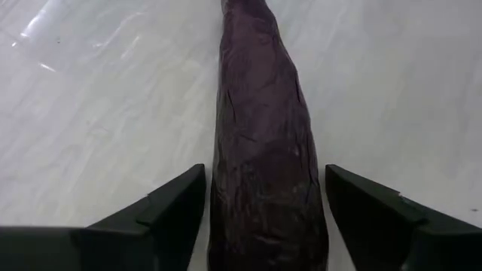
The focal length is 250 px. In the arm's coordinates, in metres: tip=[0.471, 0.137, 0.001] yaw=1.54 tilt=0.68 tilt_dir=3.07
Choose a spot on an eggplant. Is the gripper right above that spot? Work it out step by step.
Eggplant: at (260, 135)
Where the gripper would land: (265, 180)
Offset right in the picture: about -0.005 m
Offset up in the picture: about 0.009 m
Picture right, in the arm's axes = (cos(yaw), sin(yaw)) = (cos(1.54), sin(1.54)) = (0.031, 1.000)
Picture up, in the arm's axes = (-sin(yaw), cos(yaw)) = (-1.000, 0.031)
Move = offset right * picture right + offset up * picture up = -0.005 * (0.031, 1.000) + 0.009 * (-1.000, 0.031) = (-0.009, -0.005) m
Goal = tip + move = (0.471, 0.137) + (-0.009, -0.005) = (0.462, 0.132) m
Length of the move = sqrt((-0.009)^2 + (-0.005)^2) = 0.010 m
Lined up (within 0.02 m)? 0.010 < 0.02, so yes
